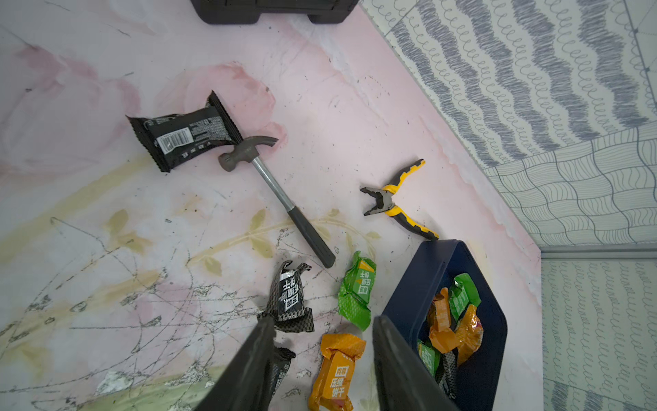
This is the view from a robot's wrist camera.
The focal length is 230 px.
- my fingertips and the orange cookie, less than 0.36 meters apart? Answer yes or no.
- Yes.
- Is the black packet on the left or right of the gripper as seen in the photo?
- Left.
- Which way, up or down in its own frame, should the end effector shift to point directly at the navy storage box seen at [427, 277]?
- Down.
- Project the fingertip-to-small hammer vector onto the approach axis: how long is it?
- 0.171 meters.
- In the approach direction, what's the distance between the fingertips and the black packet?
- 0.142 meters.
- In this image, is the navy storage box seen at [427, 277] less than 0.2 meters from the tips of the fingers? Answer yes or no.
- No.
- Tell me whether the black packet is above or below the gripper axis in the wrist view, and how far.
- 0.046 meters up.
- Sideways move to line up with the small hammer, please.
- 0.055 meters left.
